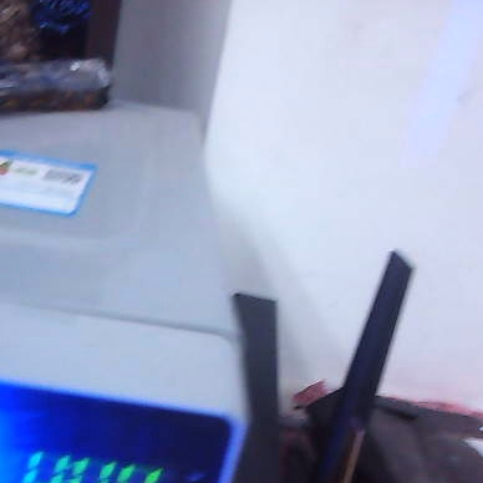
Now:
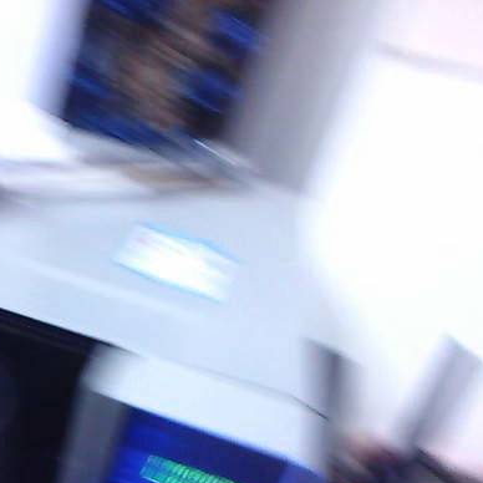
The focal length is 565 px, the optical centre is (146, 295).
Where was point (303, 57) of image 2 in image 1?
out of view
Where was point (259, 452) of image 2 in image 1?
[186, 414]
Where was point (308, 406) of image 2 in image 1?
[248, 342]
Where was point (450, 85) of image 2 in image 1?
out of view
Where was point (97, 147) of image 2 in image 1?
out of view
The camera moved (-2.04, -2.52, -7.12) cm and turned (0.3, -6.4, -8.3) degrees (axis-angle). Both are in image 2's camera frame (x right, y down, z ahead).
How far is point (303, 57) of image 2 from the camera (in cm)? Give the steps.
Match in image 1: out of view, so can't triangulate
Depth ≈ 58.8 cm
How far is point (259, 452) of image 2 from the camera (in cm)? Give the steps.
Match in image 1: (186, 414)
Lens distortion: small
Without the rotation = (186, 414) rotated by (-0.3, 6.4, 8.3) degrees = (232, 428)
Shift in x = 232 − 259 = -27 px
Pixels from centre = 232 − 146 = 86 px
Depth = (focal length × move right − pixels from centre × move ahead) / shift = (565 × (-2.04) − 86 × (-7.12)) / (-27) = (-1152.6 − (-612.32)) / (-27) = -540.28 / (-27) = 20.0 cm
